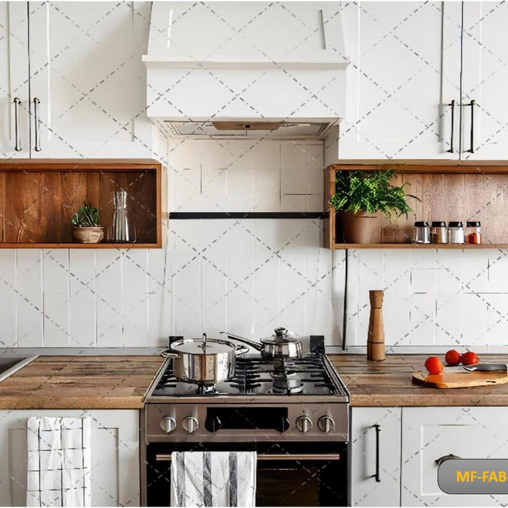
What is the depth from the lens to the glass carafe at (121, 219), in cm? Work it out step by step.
Edges: (122, 189), (122, 243)
Real size across the line of sight ≈ 22.9 cm
Apparent size = 243 - 189 = 54 px
Focal length ≈ 580 px
Distance from the camera = focal length * real size / apparent size = 580 * 22.9 / 54 = 246.0 cm
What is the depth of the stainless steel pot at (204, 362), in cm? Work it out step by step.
Edges: (161, 352), (235, 372)
Real size across the line of sight ≈ 27.1 cm
Apparent size = sqrt((235 - 161)^2 + (372 - 352)^2) = 77 px
Distance from the camera = focal length * real size / apparent size = 580 * 27.1 / 77 = 204.1 cm
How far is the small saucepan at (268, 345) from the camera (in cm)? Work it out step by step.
Edges: (228, 338), (299, 338)
Real size across the line of sight ≈ 29.1 cm
Apparent size = 299 - 228 = 71 px
Distance from the camera = focal length * real size / apparent size = 580 * 29.1 / 71 = 237.7 cm
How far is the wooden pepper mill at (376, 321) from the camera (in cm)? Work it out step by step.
Edges: (376, 290), (375, 361)
Real size across the line of sight ≈ 30.2 cm
Apparent size = sqrt((376 - 375)^2 + (361 - 290)^2) = 71 px
Distance from the camera = focal length * real size / apparent size = 580 * 30.2 / 71 = 246.7 cm
